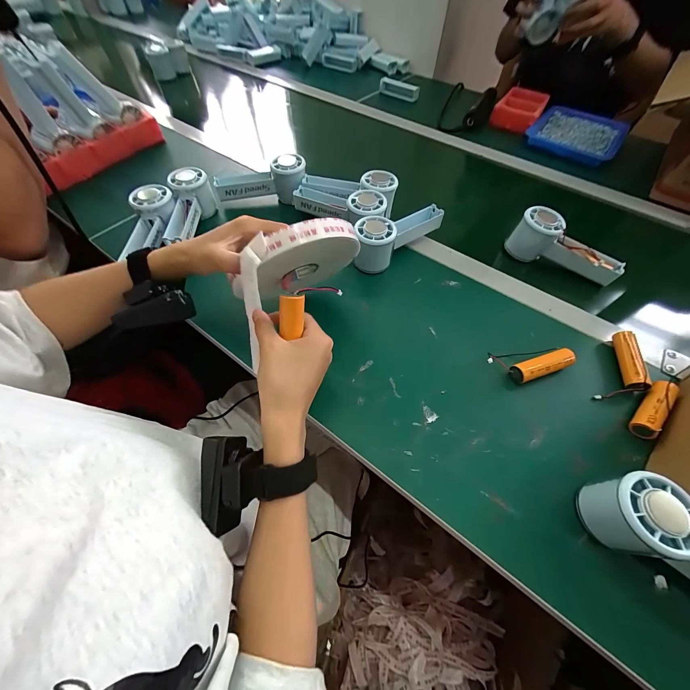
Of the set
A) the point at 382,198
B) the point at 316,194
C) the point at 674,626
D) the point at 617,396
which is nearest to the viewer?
the point at 674,626

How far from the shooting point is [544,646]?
0.511m

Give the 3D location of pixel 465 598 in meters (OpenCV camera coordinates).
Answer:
(0.245, 0.515, 0.597)

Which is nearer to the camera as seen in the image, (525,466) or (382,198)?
(525,466)

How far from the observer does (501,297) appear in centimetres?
40.2

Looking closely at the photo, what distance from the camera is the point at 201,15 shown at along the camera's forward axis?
37.33 inches

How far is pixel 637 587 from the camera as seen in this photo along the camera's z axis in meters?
0.247

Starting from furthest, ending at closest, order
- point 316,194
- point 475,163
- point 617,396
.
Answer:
1. point 475,163
2. point 316,194
3. point 617,396

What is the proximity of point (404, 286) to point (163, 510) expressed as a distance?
35.9 cm

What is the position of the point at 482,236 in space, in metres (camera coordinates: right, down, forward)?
(0.483, -0.380, 1.027)

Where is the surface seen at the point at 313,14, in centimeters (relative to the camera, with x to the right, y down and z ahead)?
(-9.5, -99.8, 88.6)

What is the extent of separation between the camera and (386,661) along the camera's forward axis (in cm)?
54.1

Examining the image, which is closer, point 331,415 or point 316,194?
point 331,415

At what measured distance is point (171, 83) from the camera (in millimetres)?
789

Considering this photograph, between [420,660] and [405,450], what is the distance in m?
0.537

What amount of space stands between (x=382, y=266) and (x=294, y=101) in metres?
0.682

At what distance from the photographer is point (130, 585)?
0.152m

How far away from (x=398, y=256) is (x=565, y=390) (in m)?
0.278

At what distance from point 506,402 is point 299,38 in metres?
1.165

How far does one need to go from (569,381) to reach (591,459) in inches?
3.45

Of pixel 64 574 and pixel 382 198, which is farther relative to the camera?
pixel 382 198

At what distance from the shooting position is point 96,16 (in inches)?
41.81

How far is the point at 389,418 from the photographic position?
1.039 feet
